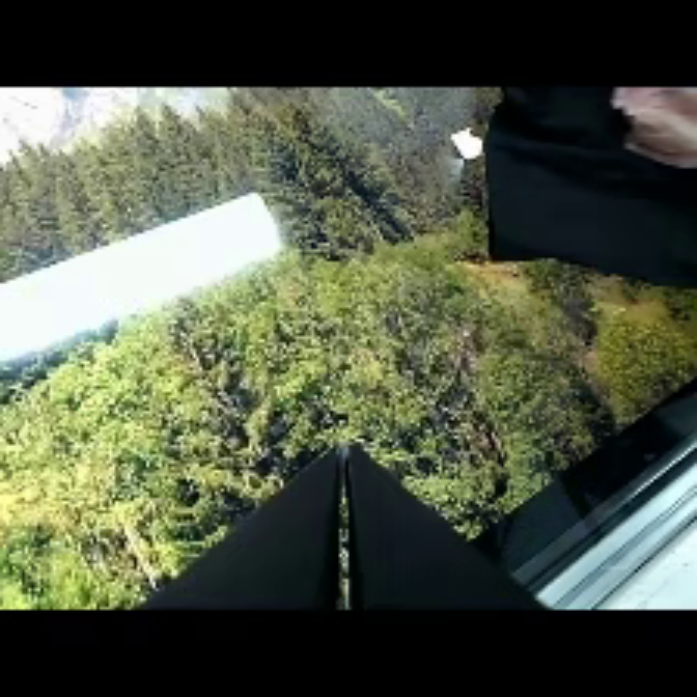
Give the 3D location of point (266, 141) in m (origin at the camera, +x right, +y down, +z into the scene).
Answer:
(-0.050, -0.186, 0.634)

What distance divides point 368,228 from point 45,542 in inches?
14.02

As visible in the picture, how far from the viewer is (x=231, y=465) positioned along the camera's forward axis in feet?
1.783

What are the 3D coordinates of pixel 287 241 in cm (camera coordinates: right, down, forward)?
(-3.0, -9.8, 61.3)

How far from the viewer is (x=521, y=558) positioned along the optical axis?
1.993ft

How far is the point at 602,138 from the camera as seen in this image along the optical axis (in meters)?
0.753

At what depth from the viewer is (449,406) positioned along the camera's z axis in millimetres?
620

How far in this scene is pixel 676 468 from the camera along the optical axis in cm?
69.1

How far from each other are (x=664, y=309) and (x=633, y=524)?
218 millimetres

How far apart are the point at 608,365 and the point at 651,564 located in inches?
7.06

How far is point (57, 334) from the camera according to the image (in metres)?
0.529

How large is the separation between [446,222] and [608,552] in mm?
320

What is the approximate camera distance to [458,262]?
0.665 m

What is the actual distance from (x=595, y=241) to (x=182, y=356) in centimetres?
42.0

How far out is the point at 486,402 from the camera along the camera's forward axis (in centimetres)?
63.4

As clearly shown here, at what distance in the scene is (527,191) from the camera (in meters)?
0.715

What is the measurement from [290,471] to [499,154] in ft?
1.234

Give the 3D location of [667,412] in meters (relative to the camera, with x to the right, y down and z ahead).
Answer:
(0.320, 0.048, 0.698)
